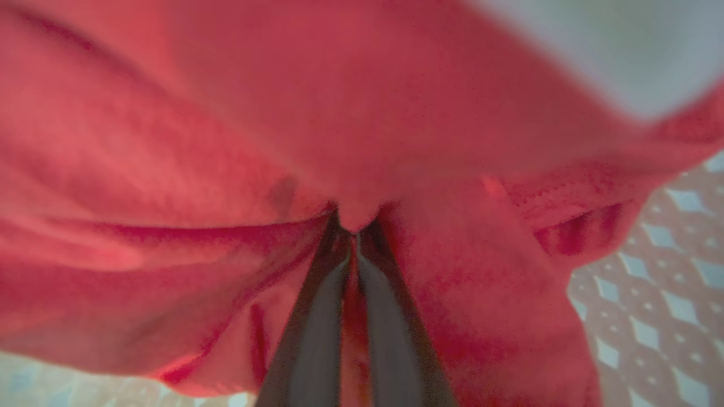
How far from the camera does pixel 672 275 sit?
95mm
